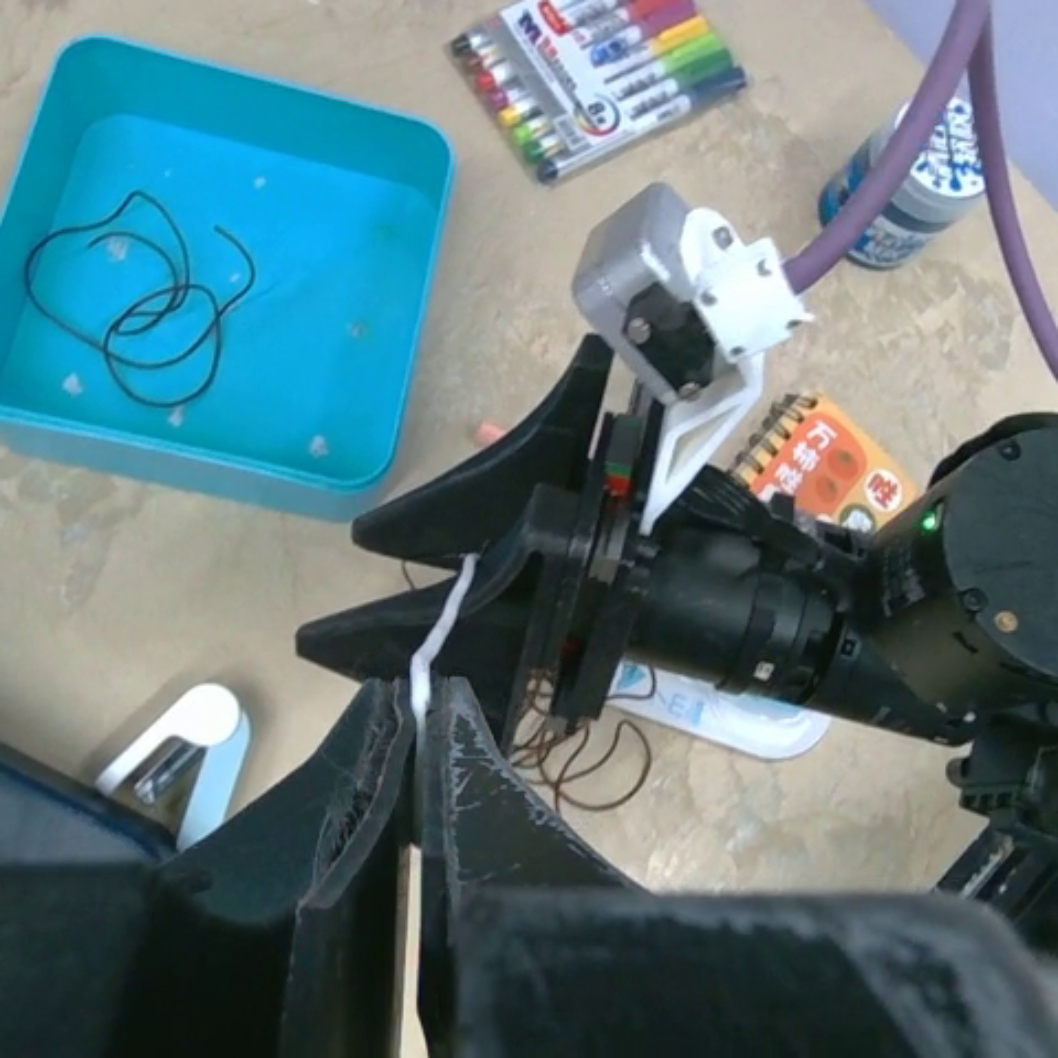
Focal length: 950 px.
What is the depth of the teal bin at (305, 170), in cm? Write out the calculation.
True size ≈ 19.4 cm
Edge pixels: (154, 479), (260, 78)
Apparent size = √((260 - 154)² + (479 - 78)²) = 415 px
Distance from the camera = focal length · true size / apparent size = 950 · 19.4 / 415 = 44.4 cm
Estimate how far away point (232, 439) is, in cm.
44.8
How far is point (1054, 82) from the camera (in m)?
0.551
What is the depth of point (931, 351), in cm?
52.9
